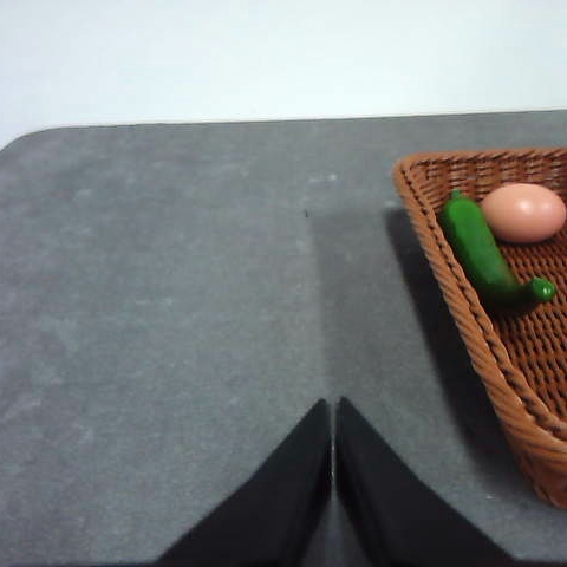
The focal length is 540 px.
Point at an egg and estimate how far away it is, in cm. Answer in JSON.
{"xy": [522, 213], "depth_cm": 37.9}
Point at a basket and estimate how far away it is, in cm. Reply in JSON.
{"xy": [515, 390], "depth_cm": 20.4}
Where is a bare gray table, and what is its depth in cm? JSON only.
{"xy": [160, 306], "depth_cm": 36.1}
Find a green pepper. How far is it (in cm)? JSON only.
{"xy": [486, 249], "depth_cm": 34.2}
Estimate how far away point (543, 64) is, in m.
0.715
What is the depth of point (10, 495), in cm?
24.1
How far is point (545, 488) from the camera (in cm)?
22.0
